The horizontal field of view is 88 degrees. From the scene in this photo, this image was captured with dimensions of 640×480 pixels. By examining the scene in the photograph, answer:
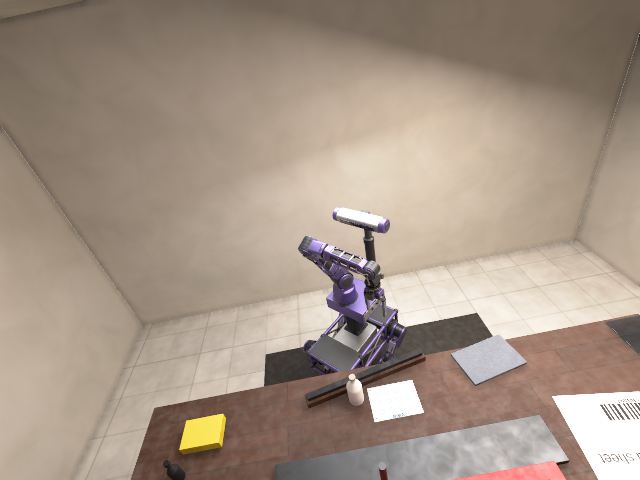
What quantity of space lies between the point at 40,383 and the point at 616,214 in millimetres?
4463

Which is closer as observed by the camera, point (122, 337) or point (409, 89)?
point (409, 89)

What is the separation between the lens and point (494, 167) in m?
2.74

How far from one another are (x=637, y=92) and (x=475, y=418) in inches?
103.66

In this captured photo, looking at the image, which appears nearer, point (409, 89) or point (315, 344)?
point (315, 344)

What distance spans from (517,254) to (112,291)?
3834 mm

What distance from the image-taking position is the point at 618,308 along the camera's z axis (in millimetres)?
2543

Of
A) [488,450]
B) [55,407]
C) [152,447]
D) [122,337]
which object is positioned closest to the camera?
[488,450]

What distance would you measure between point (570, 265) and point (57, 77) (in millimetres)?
4233

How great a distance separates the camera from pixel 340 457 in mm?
1338

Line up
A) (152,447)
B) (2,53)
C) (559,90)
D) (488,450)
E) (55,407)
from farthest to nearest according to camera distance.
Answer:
(559,90), (55,407), (2,53), (152,447), (488,450)

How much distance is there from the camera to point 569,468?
3.925 feet

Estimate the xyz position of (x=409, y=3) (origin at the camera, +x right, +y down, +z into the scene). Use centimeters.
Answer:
(55.9, -147.8, 206.0)

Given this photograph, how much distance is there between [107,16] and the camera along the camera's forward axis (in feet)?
6.41

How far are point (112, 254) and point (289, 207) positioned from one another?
1591mm

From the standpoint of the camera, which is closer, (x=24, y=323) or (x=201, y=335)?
(x=24, y=323)

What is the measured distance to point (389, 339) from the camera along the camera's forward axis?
2.22m

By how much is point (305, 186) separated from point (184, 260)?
1.29 meters

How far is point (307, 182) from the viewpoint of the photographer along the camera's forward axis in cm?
265.5

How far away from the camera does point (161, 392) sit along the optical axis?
265.1 centimetres

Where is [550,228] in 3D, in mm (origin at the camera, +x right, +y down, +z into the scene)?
(2205, -110, 3153)

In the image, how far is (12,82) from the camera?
82.24 inches

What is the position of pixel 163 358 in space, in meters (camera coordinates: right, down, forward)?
(-1.395, 1.056, 2.938)
